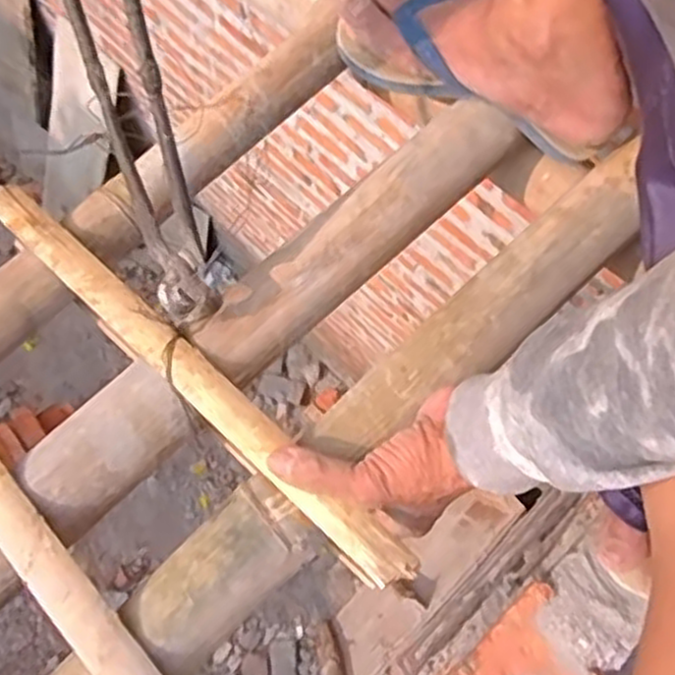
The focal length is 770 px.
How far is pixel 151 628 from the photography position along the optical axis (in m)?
0.455

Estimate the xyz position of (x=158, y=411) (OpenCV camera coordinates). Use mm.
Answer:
(-119, 49, 515)

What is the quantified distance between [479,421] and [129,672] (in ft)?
0.797

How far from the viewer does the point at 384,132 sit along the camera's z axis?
5.008 feet

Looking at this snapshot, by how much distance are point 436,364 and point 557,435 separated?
0.153 meters

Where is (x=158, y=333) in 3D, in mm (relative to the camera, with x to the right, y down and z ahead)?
(-121, -3, 522)

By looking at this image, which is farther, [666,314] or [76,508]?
[76,508]

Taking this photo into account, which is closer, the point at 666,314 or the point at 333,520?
the point at 666,314

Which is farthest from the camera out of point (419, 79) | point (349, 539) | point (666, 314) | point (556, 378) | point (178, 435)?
point (419, 79)

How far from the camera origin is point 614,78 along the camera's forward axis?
53.4 cm

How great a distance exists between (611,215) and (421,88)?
18.9cm

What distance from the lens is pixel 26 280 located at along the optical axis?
0.570 m

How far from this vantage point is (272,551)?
47.4 cm

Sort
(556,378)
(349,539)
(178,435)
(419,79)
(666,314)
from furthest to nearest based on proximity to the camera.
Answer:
(419,79) → (178,435) → (349,539) → (556,378) → (666,314)

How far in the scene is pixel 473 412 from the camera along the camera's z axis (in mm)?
441

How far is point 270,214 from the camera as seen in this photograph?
2.456 metres

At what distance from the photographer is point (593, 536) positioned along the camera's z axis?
0.591 meters

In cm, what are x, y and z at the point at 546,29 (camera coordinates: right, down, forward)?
(14.1, -20.7, 51.6)

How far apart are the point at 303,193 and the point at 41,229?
5.179ft

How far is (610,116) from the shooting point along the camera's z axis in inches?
21.90

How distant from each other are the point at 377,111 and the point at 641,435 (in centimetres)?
127.1

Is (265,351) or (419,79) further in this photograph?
(419,79)

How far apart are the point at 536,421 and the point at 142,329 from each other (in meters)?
0.276
